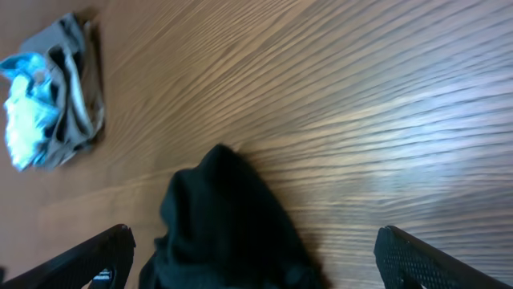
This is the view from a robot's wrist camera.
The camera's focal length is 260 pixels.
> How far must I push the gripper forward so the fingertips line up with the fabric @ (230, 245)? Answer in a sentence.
The forward distance from the fingertips along the gripper's pointing direction to the fabric @ (230, 245) is 101 mm.
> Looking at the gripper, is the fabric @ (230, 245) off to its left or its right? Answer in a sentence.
Relative to the end effector, the fabric @ (230, 245) falls on the left.
